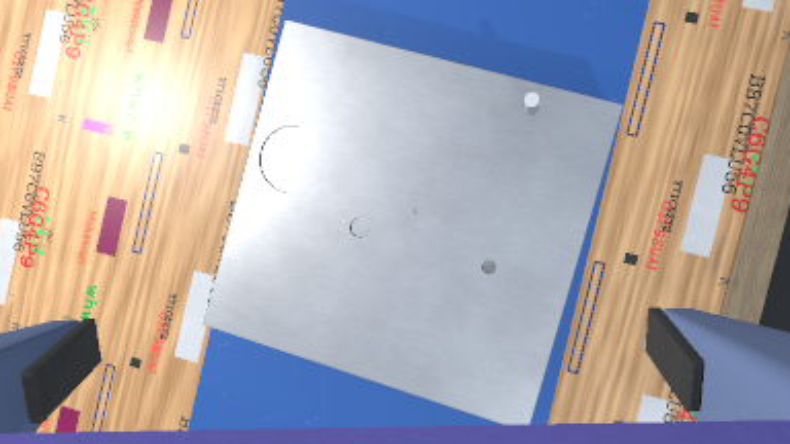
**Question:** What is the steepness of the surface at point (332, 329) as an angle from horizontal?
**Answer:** 0 degrees.

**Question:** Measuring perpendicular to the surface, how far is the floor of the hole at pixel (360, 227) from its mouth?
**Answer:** 4 millimetres.

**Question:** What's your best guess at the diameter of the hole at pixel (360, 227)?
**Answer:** 13 millimetres.

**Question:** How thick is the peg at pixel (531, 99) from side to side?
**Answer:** 8 millimetres.

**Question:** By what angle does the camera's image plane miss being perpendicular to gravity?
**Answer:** 11 degrees.

